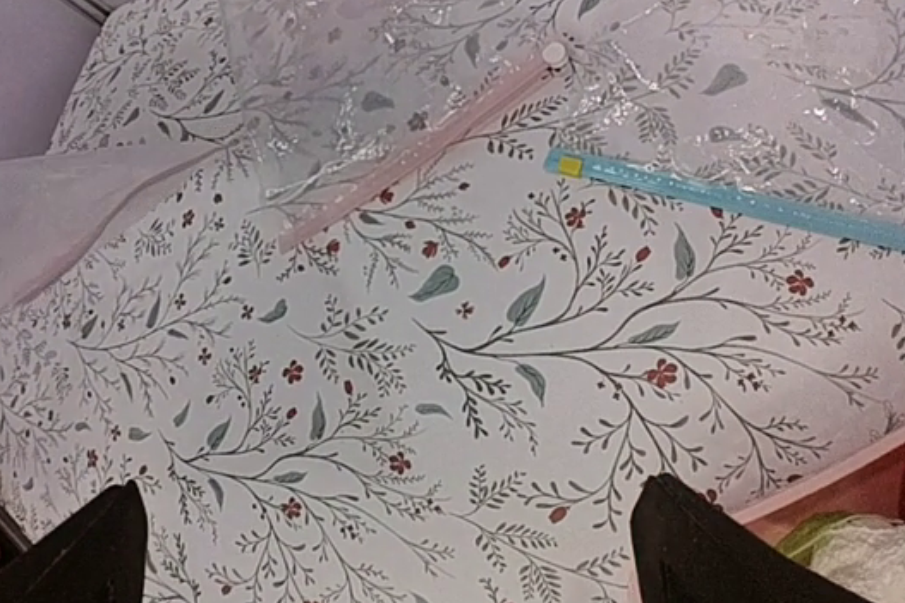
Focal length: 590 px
side offset the teal strip at [785, 213] = 22.3cm to the right.
the teal strip at [785, 213] z-depth = 27.1cm.
